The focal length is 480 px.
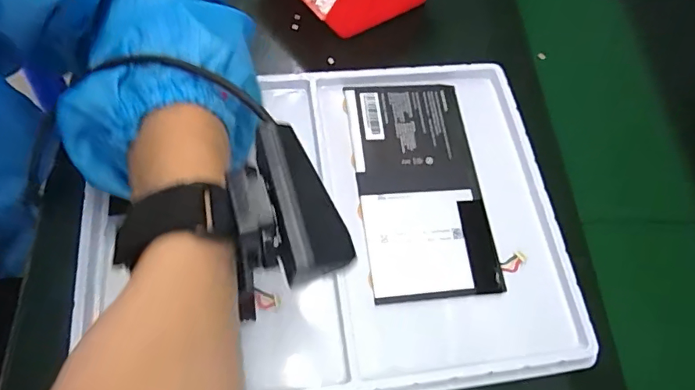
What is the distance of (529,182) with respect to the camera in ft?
1.190

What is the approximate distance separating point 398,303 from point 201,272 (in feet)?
0.540

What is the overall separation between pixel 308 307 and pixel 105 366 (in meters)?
0.163

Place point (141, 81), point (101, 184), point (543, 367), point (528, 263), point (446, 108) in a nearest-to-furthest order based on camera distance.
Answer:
point (141, 81) < point (101, 184) < point (543, 367) < point (528, 263) < point (446, 108)

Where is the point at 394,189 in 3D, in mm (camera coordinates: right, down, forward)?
(34, -4, 351)

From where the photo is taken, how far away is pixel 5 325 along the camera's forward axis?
0.366 meters

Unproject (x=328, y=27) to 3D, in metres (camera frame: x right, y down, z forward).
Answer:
(-0.017, -0.147, 0.422)

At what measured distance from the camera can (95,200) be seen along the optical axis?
305 millimetres

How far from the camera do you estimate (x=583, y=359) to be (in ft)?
1.008

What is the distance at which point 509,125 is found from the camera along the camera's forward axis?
1.258ft

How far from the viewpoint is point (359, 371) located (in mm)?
290

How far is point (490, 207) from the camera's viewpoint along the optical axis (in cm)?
35.4

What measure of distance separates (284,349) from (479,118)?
0.234m

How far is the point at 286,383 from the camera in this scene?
283mm

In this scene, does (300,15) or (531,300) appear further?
(300,15)

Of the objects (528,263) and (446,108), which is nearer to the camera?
(528,263)

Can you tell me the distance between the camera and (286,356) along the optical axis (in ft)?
0.956

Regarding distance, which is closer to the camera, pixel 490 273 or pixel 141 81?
pixel 141 81

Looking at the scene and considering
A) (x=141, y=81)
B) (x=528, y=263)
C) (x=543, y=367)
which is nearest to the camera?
(x=141, y=81)

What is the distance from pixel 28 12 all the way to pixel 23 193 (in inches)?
5.21

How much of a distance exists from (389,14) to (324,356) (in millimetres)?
293

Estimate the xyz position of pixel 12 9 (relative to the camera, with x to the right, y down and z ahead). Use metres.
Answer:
(-0.160, -0.088, 0.229)
